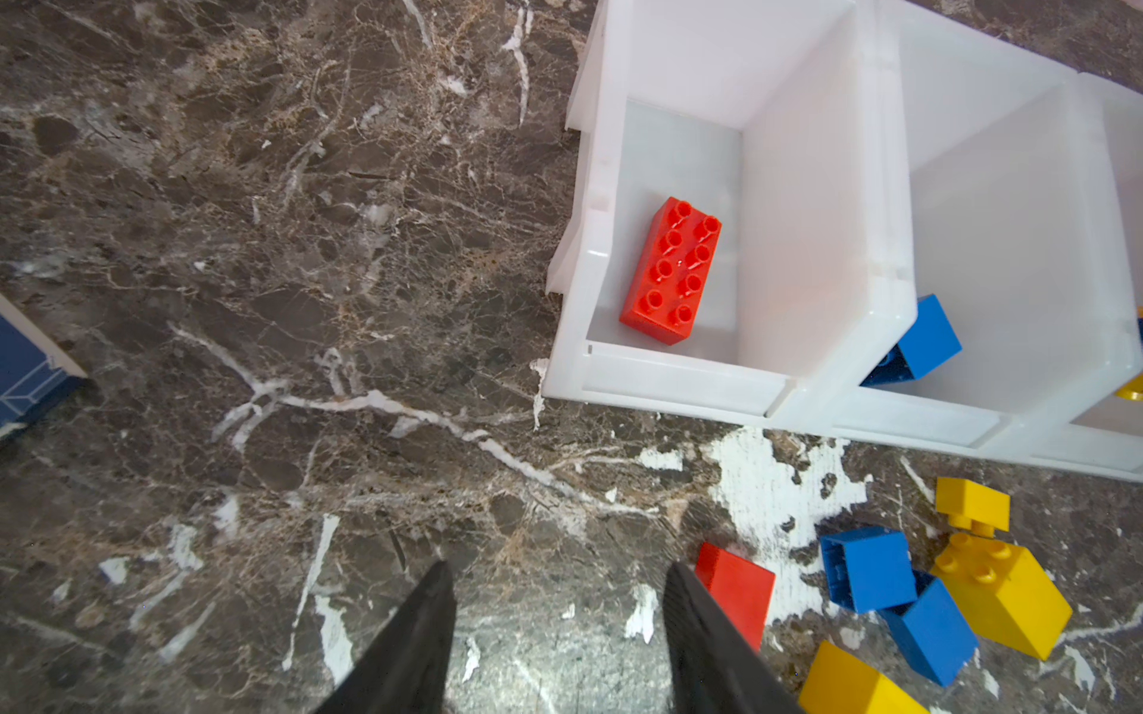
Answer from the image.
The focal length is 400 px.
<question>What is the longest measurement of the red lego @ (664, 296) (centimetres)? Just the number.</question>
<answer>6.7</answer>
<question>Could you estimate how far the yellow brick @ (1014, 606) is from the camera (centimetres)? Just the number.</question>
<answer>19.8</answer>
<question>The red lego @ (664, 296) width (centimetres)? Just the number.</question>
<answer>3.4</answer>
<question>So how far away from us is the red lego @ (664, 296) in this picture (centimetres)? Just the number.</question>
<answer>19.7</answer>
